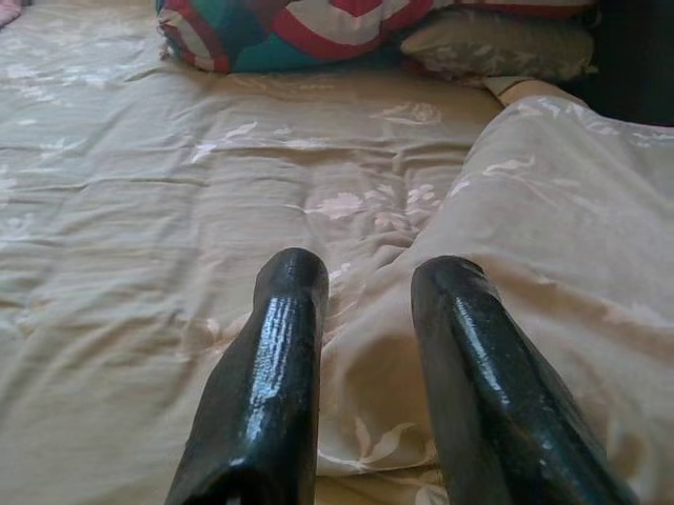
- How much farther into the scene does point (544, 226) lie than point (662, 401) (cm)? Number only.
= 14.1
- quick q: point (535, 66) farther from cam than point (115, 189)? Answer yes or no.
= yes
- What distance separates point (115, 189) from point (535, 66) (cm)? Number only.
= 82.3
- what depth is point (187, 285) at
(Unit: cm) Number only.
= 42.4
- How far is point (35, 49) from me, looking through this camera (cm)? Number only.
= 78.6
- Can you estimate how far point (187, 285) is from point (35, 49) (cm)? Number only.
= 68.4
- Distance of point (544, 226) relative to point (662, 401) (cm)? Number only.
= 18.1
